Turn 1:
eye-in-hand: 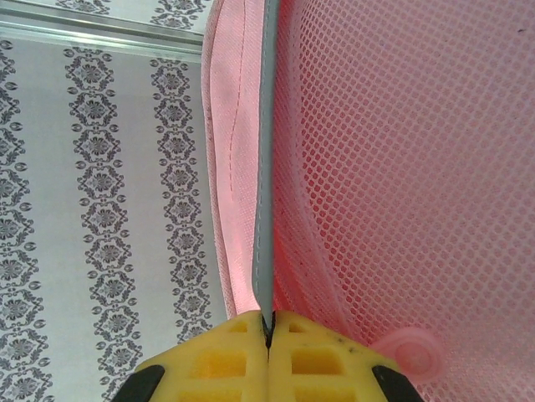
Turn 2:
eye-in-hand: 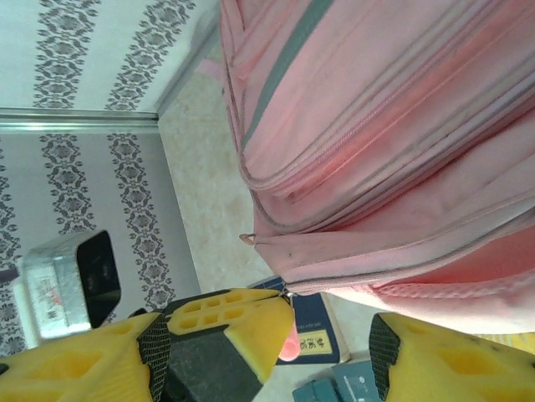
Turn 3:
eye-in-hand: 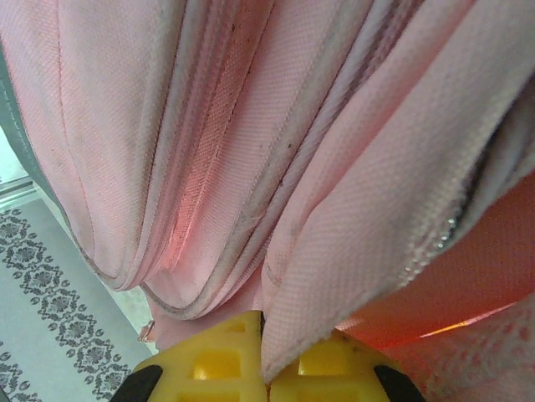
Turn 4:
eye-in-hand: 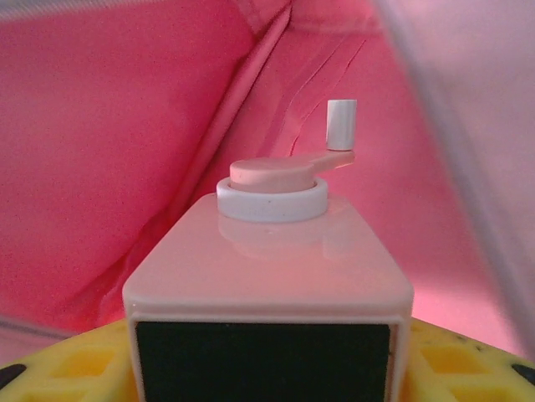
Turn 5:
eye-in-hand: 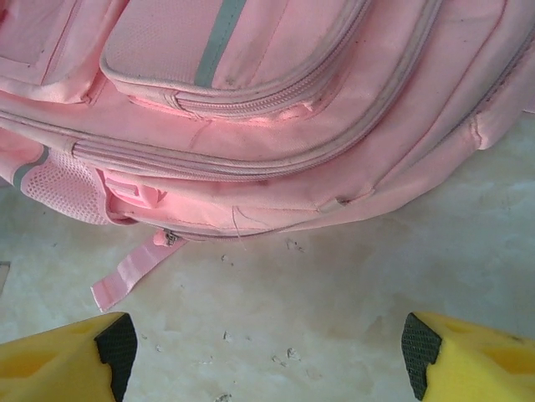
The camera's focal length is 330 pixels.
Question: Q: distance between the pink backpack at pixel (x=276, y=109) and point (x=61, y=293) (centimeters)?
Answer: 25.3 cm

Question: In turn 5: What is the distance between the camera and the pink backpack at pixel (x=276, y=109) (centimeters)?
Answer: 16.2 cm

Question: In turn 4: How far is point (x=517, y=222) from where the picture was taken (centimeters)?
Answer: 15.9 cm

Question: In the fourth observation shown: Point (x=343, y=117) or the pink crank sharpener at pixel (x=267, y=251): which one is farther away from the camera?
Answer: Point (x=343, y=117)

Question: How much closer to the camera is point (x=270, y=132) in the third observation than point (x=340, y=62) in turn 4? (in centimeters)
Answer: 15.6 cm

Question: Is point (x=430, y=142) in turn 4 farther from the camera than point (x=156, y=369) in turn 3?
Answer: Yes

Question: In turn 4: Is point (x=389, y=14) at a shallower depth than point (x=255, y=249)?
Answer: No

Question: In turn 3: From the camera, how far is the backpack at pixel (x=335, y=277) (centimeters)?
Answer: 6.6 cm

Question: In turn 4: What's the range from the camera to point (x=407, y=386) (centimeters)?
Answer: 6.1 cm

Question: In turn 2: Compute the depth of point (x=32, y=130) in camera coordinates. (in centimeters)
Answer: 67.0 cm

